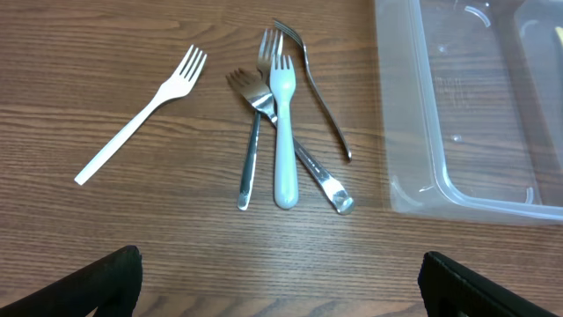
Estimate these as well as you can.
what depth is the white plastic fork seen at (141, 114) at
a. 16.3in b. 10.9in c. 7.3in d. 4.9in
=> b. 10.9in
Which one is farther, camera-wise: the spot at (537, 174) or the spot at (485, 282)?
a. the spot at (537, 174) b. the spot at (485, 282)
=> a. the spot at (537, 174)
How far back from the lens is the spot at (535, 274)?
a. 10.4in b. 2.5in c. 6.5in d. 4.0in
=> a. 10.4in
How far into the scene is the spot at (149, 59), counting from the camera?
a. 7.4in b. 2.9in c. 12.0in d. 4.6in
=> c. 12.0in
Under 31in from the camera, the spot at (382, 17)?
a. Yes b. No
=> a. Yes
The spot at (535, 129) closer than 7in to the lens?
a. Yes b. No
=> b. No
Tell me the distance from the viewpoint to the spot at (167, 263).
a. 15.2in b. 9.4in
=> b. 9.4in
